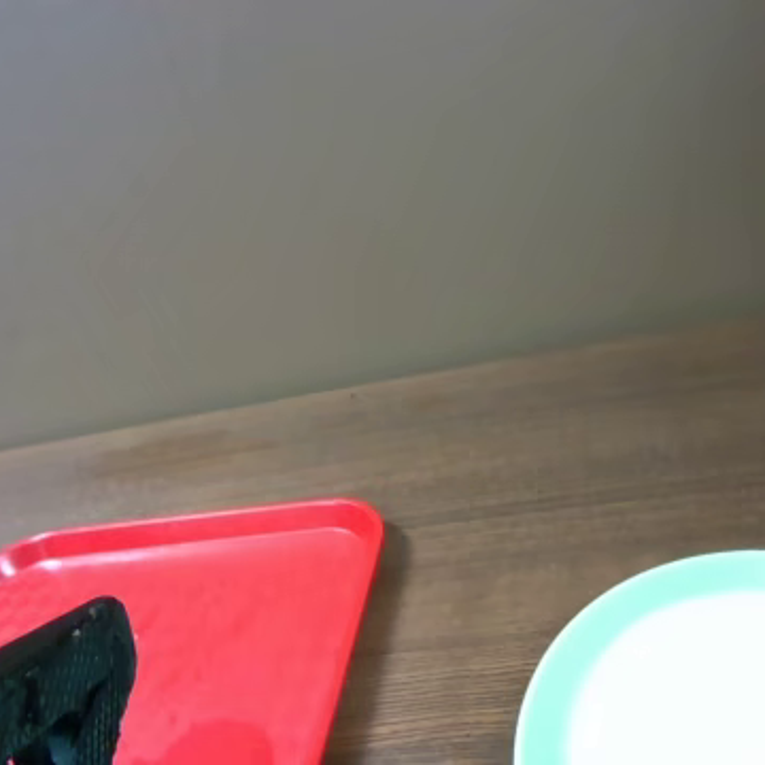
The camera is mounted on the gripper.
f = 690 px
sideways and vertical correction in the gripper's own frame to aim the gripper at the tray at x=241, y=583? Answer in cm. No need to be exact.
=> Left 14 centimetres; down 21 centimetres.
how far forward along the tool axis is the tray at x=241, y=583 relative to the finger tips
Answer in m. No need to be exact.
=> 0.25 metres.
